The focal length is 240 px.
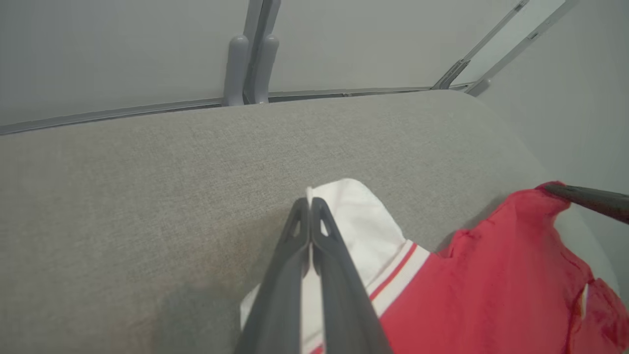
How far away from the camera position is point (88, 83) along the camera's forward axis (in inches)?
15.36

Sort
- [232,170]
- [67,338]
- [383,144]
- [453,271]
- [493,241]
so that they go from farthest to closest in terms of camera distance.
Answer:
1. [383,144]
2. [493,241]
3. [453,271]
4. [232,170]
5. [67,338]

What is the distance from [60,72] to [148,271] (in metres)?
0.45

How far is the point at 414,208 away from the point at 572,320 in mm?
201

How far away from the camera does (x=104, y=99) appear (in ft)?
1.43

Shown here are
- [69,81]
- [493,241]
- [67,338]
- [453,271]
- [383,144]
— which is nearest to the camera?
[67,338]

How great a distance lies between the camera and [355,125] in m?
0.28

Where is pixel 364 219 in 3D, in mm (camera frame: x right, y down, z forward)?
(38, 23, 178)

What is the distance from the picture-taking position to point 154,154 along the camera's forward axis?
164 millimetres

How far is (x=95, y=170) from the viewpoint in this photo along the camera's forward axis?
14.3 centimetres

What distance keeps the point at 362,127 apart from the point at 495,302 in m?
0.21

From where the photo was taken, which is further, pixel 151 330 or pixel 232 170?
pixel 232 170

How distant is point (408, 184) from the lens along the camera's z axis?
0.841ft

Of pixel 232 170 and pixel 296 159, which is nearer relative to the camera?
pixel 232 170

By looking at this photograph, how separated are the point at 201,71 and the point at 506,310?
0.59 meters

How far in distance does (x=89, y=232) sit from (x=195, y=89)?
0.48 metres

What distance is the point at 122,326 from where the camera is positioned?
4.25 inches

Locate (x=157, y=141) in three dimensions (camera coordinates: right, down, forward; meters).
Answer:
(-0.112, -0.034, 0.171)

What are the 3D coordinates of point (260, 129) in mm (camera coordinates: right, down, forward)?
(-48, -54, 218)

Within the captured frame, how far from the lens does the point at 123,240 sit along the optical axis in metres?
0.13

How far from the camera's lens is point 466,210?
275 mm

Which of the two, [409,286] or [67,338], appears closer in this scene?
[67,338]

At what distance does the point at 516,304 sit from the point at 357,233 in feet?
0.56
